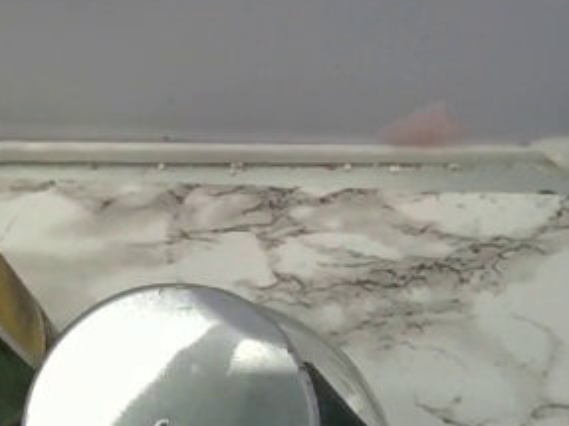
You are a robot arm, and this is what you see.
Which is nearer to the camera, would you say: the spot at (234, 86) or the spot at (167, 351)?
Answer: The spot at (167, 351)
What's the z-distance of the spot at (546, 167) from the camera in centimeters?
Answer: 39.2 cm
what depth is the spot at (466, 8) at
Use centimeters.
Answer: 31.9 cm
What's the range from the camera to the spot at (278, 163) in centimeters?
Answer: 38.5 cm
